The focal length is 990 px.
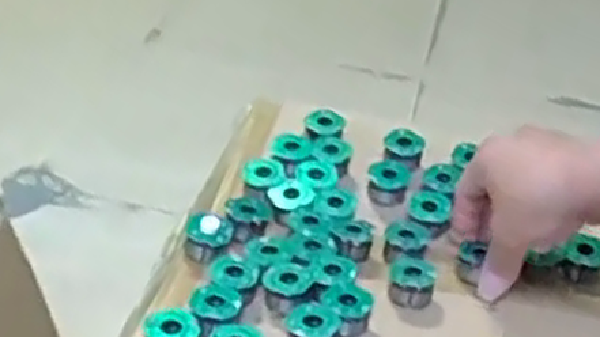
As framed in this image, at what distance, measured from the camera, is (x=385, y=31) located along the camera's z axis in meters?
1.98

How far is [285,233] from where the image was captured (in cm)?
69.5

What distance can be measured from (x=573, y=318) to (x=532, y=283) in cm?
4.2

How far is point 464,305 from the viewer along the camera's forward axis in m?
0.65

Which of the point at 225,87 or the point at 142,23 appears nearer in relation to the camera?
the point at 225,87

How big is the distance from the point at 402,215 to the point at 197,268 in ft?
0.55

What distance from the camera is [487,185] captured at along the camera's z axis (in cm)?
63.0

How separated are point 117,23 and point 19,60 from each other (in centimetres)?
18.3

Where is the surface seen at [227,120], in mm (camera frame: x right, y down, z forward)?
(-117, -79, 1629)

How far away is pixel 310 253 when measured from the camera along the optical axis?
657 millimetres

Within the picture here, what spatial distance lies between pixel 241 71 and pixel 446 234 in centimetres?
97.9

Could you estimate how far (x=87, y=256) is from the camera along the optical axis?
1227 mm

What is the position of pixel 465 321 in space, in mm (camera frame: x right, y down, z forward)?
(107, 99, 635)

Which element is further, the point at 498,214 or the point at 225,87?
the point at 225,87

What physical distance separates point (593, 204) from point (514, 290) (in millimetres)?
120

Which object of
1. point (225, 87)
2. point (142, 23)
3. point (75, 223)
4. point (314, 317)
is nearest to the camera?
point (314, 317)

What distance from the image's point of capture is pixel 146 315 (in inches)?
23.25

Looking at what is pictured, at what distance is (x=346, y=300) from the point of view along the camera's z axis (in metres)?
0.62

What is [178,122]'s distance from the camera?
1639mm

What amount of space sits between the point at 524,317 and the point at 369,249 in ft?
0.38

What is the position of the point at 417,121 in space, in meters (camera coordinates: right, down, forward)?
(0.198, -0.079, 1.667)

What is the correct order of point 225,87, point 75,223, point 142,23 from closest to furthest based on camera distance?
point 75,223 → point 225,87 → point 142,23

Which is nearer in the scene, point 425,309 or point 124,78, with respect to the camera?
point 425,309
